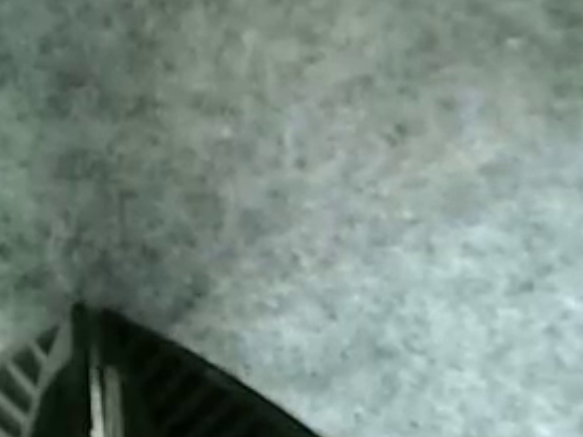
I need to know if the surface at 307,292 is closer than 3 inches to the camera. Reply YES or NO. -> NO
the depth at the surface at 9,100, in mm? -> roughly 101 millimeters
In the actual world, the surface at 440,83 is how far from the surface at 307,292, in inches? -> roughly 1.1 inches
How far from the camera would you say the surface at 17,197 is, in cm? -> roughly 10.7 centimeters
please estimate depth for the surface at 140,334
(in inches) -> roughly 4.3 inches
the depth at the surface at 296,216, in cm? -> roughly 10.8 centimeters
